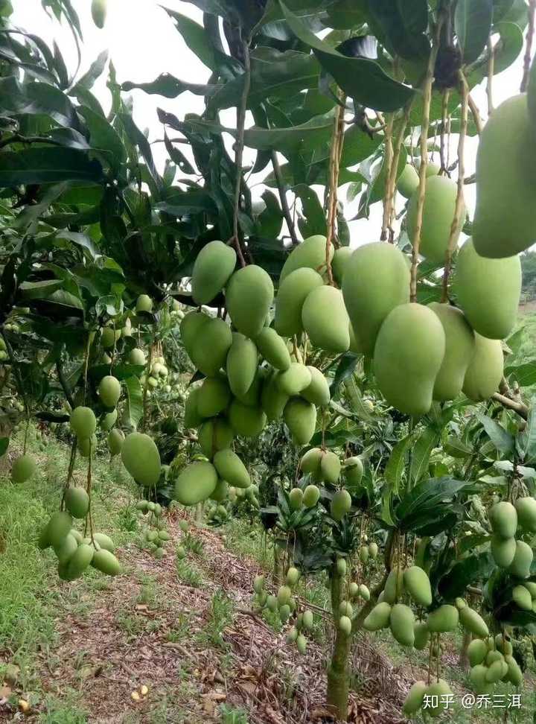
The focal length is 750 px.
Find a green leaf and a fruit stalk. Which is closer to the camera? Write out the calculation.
Green leaf: pixel (275, 135), depth ≈ 104.9 cm
Fruit stalk: pixel (459, 189), depth ≈ 75.5 cm
Compare the depths: 75.5 < 104.9
Answer: fruit stalk
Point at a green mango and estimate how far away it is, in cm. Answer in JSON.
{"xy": [409, 357], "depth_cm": 74.9}
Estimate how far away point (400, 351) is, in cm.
74.4
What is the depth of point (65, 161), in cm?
127.9
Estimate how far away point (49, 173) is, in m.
1.266
